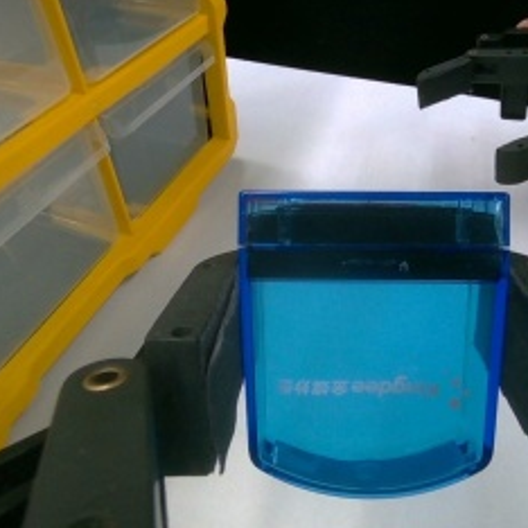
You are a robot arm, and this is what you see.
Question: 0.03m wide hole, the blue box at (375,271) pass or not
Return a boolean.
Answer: False

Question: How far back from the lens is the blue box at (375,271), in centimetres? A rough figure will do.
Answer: ~8cm

